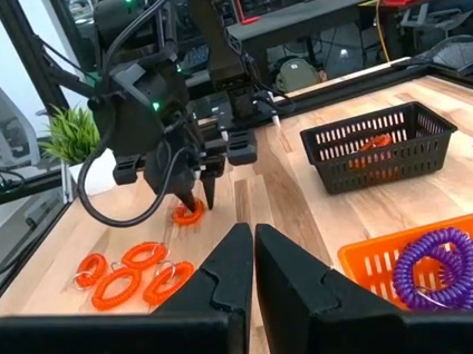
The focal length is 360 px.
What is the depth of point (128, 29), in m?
0.34
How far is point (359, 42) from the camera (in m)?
2.91
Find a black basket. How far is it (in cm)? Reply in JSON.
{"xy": [351, 169], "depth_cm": 41.1}
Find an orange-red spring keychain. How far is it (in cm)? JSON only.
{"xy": [161, 281], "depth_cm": 38.0}
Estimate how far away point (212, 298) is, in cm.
6.2
